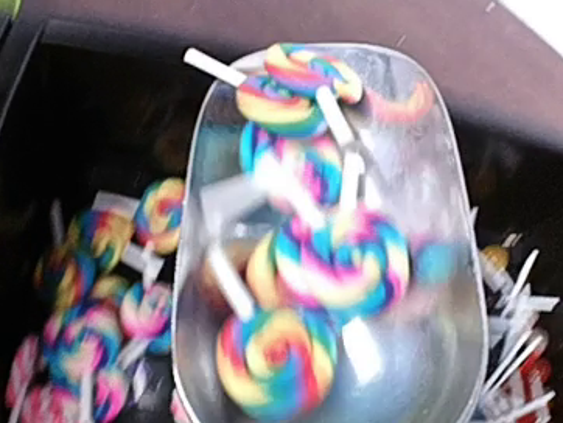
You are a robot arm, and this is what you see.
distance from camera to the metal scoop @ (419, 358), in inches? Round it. 4 inches
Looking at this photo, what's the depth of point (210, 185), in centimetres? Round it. 11 centimetres
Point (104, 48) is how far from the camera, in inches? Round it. 6 inches
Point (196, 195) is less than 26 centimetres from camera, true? Yes
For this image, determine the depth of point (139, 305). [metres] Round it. 0.18 metres
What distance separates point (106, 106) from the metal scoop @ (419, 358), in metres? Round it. 0.13 metres
